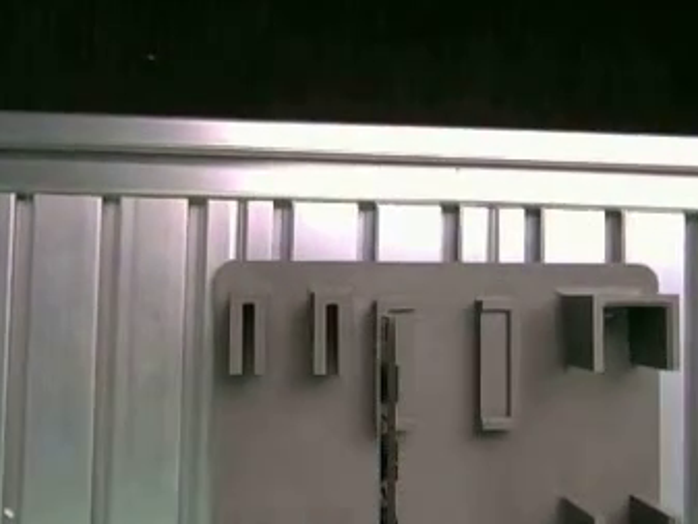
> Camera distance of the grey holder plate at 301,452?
Approx. 374 millimeters.
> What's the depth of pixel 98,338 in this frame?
Approx. 374 millimeters.
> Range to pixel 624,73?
Approx. 1245 millimeters.
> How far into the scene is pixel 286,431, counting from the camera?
Approx. 374 millimeters.
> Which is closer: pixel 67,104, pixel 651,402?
Pixel 651,402.
